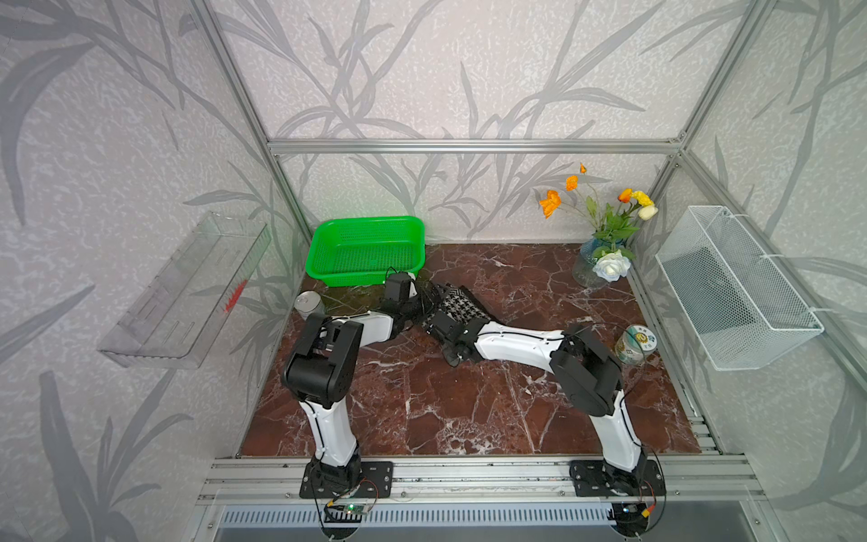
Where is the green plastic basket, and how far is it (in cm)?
(341, 251), 120.7 cm
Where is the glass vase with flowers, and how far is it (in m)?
(604, 258), 0.830 m
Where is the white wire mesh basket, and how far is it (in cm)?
(729, 307), 87.5 cm
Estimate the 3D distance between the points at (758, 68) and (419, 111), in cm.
79.5
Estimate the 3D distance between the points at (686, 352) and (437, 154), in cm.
94.9
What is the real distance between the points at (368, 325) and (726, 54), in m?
1.031
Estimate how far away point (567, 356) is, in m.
0.518
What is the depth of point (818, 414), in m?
0.627
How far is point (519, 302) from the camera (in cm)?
107.0
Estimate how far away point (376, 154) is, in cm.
100.5
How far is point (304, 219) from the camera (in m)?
1.163
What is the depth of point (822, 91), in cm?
62.1
